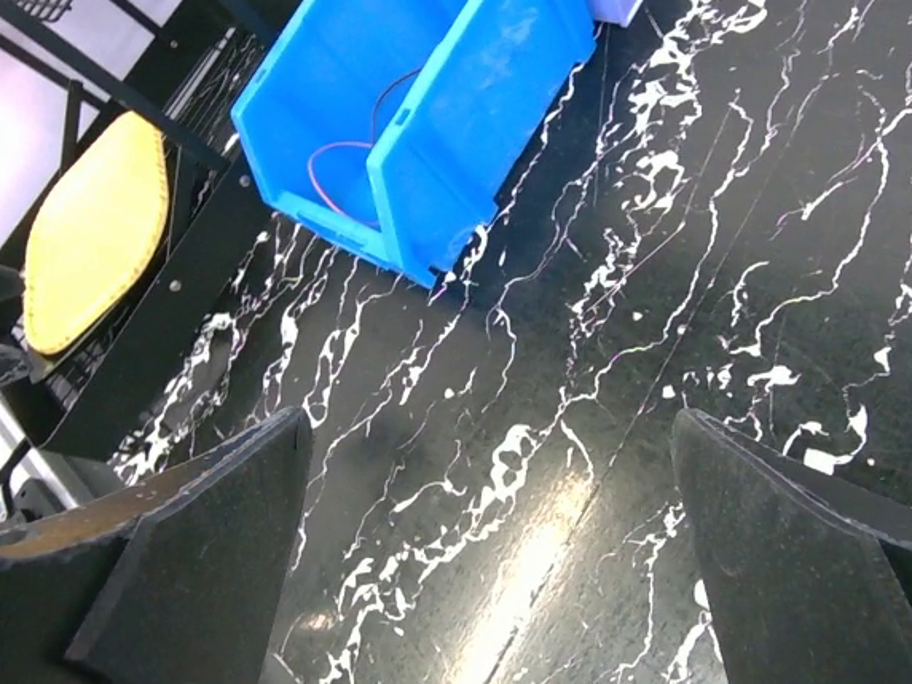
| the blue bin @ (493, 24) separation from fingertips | 11.4 inches. |
